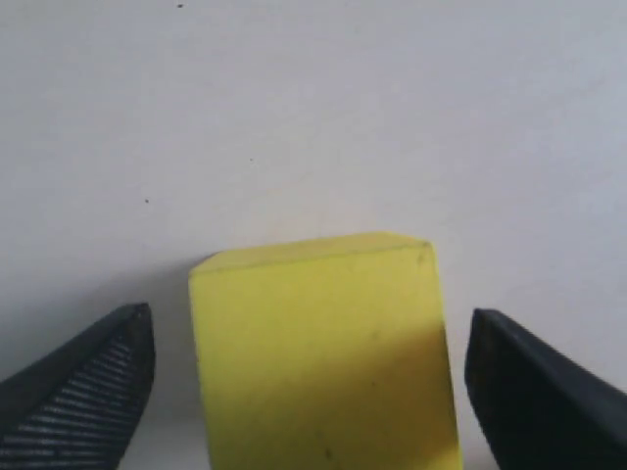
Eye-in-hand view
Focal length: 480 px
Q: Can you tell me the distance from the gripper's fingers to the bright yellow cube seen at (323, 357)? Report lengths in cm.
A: 0.9 cm
